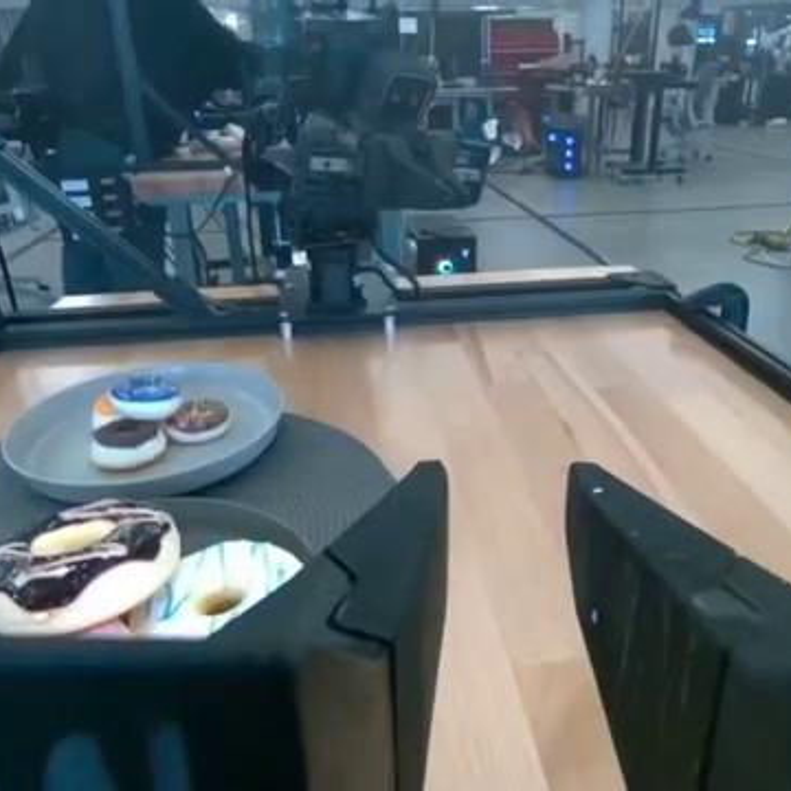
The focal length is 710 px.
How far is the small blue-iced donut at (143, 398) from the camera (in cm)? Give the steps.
True size ≈ 4.8 cm
Opposite edges: (110, 398), (181, 398)
Apparent size = 181 - 110 = 71 px
Distance from the camera = focal length · true size / apparent size = 710 · 4.8 / 71 = 48.0 cm
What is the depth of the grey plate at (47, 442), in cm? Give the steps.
True size ≈ 18.7 cm
Opposite edges: (2, 447), (277, 420)
Apparent size = √((277 - 2)² + (447 - 420)²) = 276 px
Distance from the camera = focal length · true size / apparent size = 710 · 18.7 / 276 = 48.1 cm
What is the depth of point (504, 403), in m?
0.587
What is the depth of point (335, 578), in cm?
7.0
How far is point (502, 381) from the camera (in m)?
0.625
